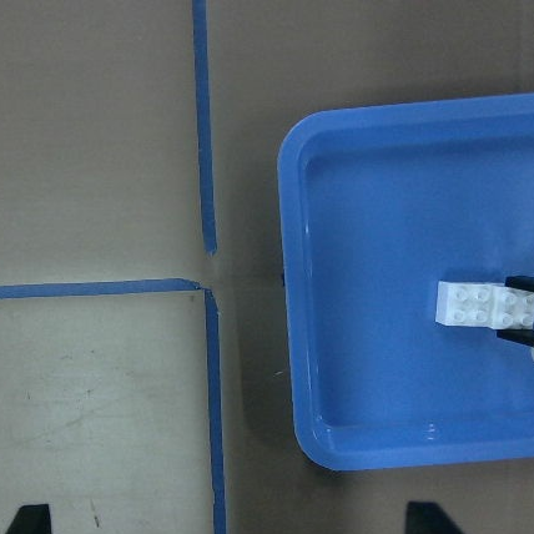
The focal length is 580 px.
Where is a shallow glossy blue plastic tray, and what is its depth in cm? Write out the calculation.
Location: (371, 225)
Endpoints: (427, 102), (451, 463)
Span in pixels = sqrt((451 - 427)**2 + (463 - 102)**2) = 362 px
Real span ~ 26.7 cm
Depth = focal length * real span / span in pixels = 580 * 26.7 / 362 = 42.8 cm
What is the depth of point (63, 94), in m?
0.441
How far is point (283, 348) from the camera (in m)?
0.459
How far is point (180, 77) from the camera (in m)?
0.437
